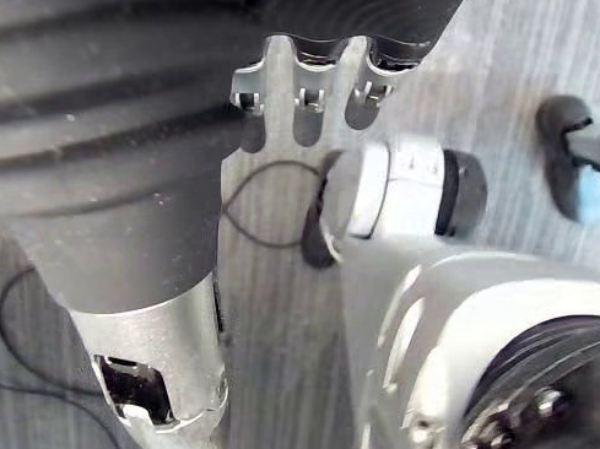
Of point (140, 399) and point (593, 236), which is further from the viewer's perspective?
point (593, 236)

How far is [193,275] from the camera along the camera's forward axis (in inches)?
2.38

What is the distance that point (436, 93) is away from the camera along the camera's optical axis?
57.0 cm

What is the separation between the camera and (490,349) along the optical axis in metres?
0.172

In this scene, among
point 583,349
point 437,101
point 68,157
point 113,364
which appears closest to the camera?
point 68,157

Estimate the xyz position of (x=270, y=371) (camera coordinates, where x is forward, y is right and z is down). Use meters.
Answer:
(0.679, -0.055, 0.269)

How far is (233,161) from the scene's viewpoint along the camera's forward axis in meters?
0.590

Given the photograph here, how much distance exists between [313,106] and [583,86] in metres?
0.567

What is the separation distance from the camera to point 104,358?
6.4cm

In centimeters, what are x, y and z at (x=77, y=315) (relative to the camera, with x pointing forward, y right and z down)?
(6.0, -3.8, 1.6)

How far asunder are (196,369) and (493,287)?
0.156 meters

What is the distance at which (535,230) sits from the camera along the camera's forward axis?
24.37 inches

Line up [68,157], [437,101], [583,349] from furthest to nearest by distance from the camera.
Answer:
[437,101]
[583,349]
[68,157]

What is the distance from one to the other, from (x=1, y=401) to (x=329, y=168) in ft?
2.644

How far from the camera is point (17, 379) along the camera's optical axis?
2.280 ft

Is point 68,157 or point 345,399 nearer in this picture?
point 68,157

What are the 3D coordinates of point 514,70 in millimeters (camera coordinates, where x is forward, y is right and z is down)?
(563, 308, -222)

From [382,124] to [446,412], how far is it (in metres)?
0.476

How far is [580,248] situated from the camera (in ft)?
2.054

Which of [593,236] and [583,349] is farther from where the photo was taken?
[593,236]

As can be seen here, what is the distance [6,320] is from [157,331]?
82.5 cm

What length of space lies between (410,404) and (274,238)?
0.450m

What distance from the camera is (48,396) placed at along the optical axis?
702 millimetres
